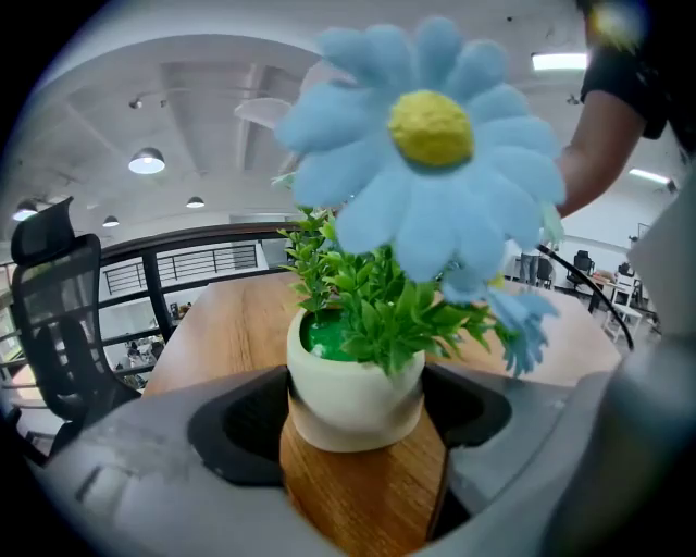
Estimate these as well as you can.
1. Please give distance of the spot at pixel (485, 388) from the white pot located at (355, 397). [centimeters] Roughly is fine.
around 7cm
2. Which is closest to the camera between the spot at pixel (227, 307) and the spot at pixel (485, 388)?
the spot at pixel (485, 388)
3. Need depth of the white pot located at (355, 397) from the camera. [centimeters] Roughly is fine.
around 8cm
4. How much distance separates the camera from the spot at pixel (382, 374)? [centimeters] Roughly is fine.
around 8cm
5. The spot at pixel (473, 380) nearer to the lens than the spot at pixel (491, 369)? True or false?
true
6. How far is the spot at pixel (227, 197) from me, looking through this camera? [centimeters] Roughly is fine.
around 432cm
